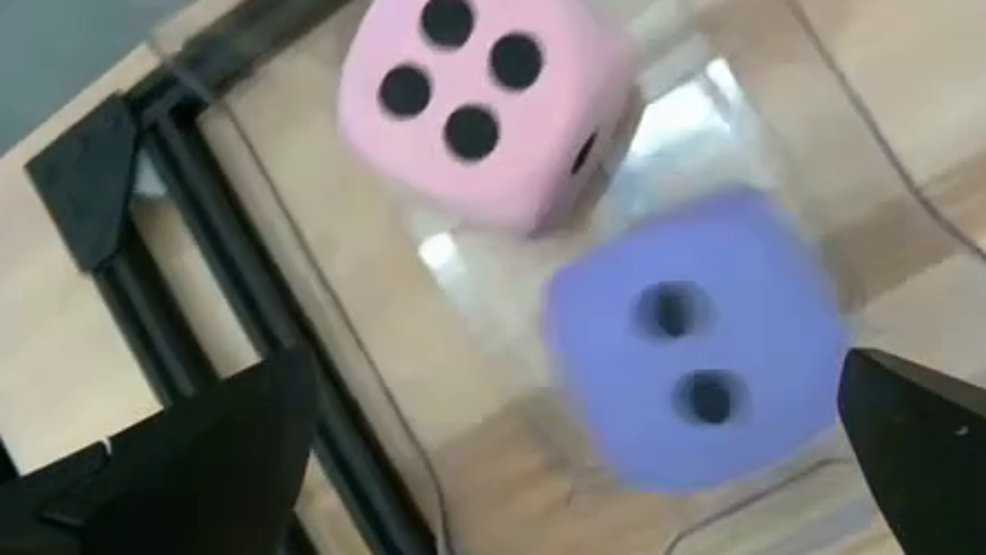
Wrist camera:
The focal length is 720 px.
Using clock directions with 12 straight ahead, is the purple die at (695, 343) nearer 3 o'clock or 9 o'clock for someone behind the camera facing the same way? 3 o'clock
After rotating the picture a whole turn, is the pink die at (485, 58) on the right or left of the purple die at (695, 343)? left
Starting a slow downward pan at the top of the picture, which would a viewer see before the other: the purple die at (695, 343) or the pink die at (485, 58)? the pink die
